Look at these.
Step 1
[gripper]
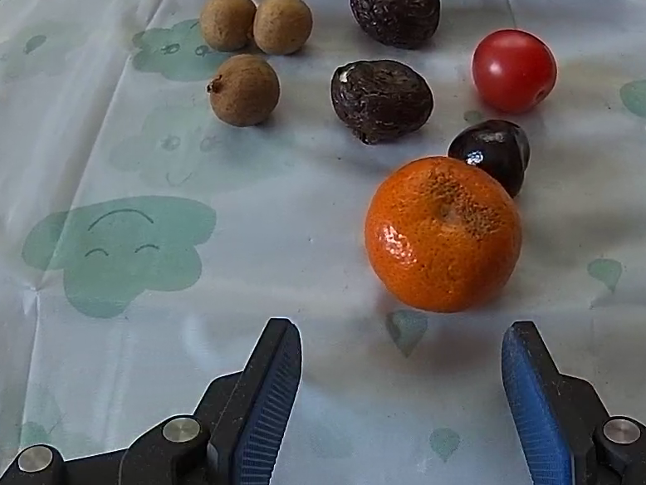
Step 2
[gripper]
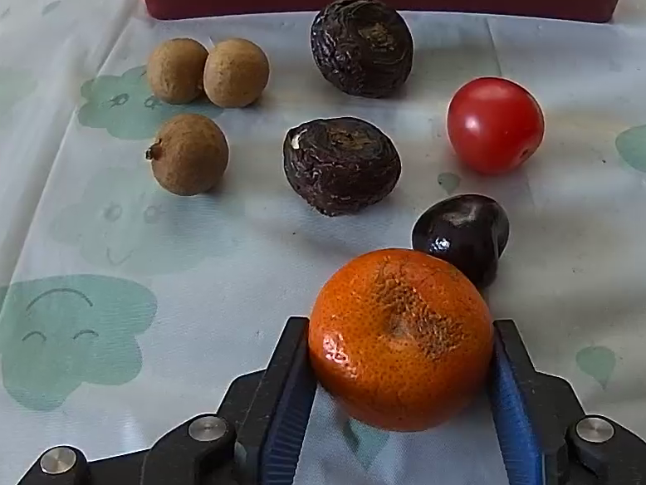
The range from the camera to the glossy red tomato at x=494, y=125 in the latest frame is 5.9 inches.
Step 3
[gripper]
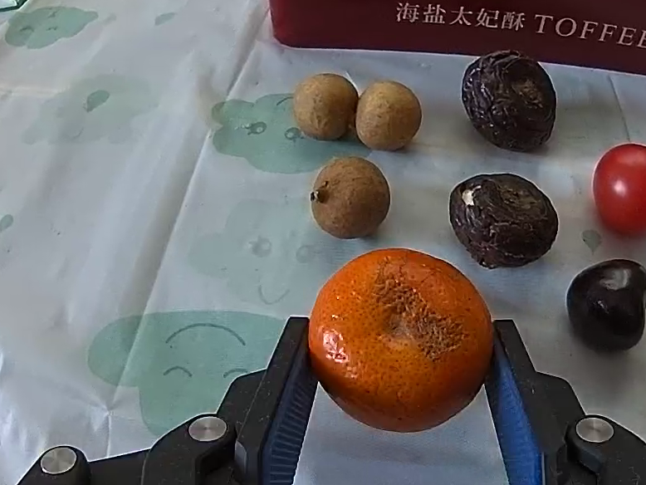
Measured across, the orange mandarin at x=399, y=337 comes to 1.5 inches.
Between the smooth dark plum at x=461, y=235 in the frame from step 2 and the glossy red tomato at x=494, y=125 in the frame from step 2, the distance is 1.6 inches.
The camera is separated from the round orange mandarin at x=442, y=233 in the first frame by 4.8 inches.
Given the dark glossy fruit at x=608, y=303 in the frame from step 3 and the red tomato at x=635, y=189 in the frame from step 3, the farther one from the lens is the red tomato.
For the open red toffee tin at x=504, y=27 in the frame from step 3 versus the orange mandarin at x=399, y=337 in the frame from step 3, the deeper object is the open red toffee tin.
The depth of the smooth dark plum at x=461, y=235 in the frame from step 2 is 5.1 inches.
